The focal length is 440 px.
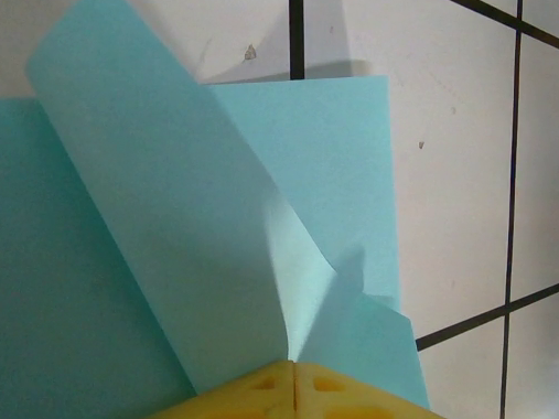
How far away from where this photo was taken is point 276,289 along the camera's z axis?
8.7 cm

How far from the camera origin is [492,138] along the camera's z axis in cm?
14.3

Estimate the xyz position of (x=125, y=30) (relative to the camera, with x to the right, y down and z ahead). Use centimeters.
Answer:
(-2.4, -2.8, 6.8)

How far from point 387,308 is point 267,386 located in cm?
4.6

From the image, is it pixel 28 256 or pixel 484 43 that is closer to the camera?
pixel 28 256

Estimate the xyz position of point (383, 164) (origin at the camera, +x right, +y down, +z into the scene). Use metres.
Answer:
(0.026, -0.011, 0.109)

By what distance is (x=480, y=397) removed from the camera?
149 mm

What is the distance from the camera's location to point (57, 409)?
2.61 inches

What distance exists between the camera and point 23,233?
63mm

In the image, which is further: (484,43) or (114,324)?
(484,43)

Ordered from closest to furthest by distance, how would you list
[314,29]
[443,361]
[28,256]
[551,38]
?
[28,256], [314,29], [443,361], [551,38]

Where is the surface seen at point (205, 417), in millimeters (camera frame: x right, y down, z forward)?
(-12, 34, 69)

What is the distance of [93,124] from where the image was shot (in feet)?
0.214

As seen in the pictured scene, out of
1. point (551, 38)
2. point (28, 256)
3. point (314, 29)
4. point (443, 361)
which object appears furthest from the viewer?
point (551, 38)

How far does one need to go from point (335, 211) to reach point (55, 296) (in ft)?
0.193

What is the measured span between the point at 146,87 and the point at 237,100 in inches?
0.72

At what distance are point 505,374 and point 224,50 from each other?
153 millimetres

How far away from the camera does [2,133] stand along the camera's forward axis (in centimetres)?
6.1

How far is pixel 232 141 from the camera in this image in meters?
0.080

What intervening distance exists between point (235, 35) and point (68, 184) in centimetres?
4.1

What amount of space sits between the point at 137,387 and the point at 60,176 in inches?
1.48

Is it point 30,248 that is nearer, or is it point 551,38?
point 30,248

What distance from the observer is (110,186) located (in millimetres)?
68
